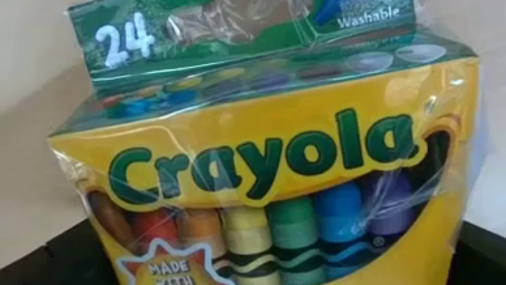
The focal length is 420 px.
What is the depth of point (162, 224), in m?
0.07
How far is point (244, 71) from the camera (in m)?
0.08
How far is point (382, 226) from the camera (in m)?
0.07
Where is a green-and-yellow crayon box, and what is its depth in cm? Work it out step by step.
Location: (264, 144)
Edges: (52, 149), (471, 149)
Span in the image = 471 − 52 = 419 px
True span ≈ 7.0 cm
Depth = focal length × true span / span in the image = 420 × 7.0 / 419 = 7.0 cm
